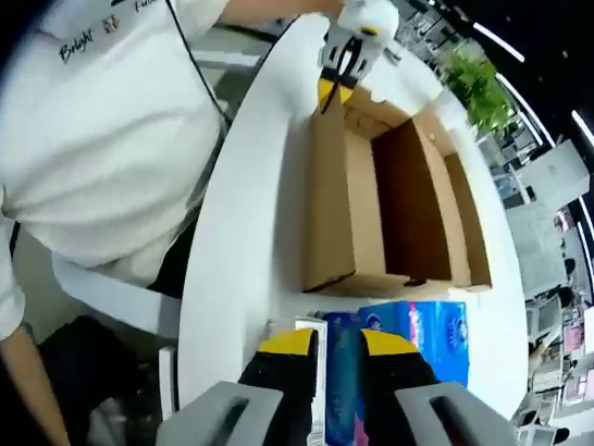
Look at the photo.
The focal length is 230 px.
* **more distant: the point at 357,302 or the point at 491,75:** The point at 491,75.
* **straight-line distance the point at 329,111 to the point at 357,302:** 25.3 cm.
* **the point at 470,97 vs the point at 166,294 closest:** The point at 166,294.
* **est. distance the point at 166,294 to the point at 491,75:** 102.4 cm.
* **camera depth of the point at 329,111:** 28.4 cm.
